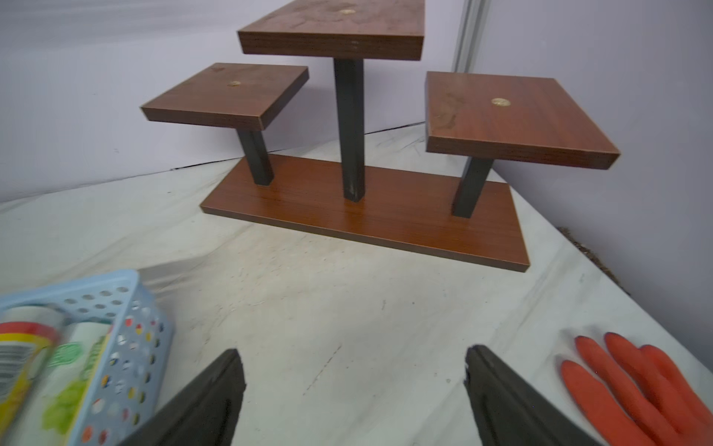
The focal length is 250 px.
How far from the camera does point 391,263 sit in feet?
1.090

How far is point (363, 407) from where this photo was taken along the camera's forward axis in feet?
0.747

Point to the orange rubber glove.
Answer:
(652, 402)

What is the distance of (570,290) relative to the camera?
298 mm

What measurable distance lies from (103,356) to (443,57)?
24.94 inches

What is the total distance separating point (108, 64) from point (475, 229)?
0.587 meters

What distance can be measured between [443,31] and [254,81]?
37.4cm

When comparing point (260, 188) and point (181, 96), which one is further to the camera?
point (260, 188)

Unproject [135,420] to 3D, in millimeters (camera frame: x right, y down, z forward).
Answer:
(-180, 156, 207)

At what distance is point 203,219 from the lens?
401 mm

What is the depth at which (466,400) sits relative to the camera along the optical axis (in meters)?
0.228

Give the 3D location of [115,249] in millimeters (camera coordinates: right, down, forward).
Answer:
(-350, 42, 369)

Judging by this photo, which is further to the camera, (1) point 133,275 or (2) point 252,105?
(2) point 252,105

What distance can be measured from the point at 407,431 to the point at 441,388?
0.154 feet

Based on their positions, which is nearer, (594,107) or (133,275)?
(133,275)

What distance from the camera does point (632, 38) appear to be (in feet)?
0.879

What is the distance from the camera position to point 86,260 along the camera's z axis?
35.5 cm

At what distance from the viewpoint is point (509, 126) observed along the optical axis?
0.750 ft
